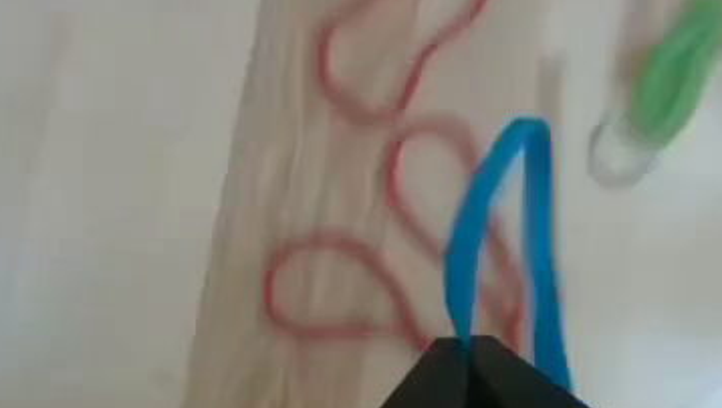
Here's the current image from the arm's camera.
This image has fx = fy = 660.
I'm wondering how far point (212, 184) is from point (190, 263). Use millimeters. Answer in JSON.
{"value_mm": 21}
What distance separates point (212, 184) from the camera in millimeters? Answer in JSON.
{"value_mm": 175}
Which of these is closer to the viewer: point (380, 259) or point (630, 63)? Answer in JSON.
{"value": "point (380, 259)"}
Report the depth value at point (426, 249). Use millimeters. Answer in JSON.
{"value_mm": 191}
Distance from point (380, 259) to point (426, 249) in millimeters? Answer in JSON.
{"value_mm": 15}
Find out if point (190, 263) is farther than 350 millimeters from the camera
Answer in JSON.
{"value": false}
Estimate how far point (101, 370) lies from point (630, 63) in the physical scene. Use millimeters. Answer in JSON.
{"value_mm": 193}
Give me the depth of point (101, 370). Use millimeters. Answer in JSON.
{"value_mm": 159}
